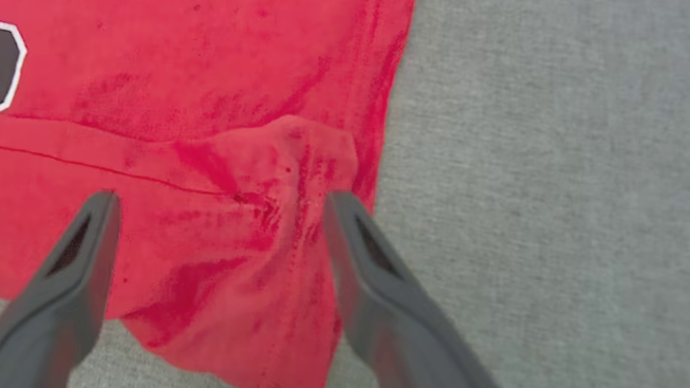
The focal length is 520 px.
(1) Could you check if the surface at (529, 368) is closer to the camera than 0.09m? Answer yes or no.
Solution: no
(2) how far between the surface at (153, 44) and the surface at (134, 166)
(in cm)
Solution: 5.5cm
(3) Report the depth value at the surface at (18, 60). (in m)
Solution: 0.181m
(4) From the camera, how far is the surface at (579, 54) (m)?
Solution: 0.212m
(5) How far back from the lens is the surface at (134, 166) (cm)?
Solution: 16.5cm
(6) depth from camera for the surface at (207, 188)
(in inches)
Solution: 6.4in
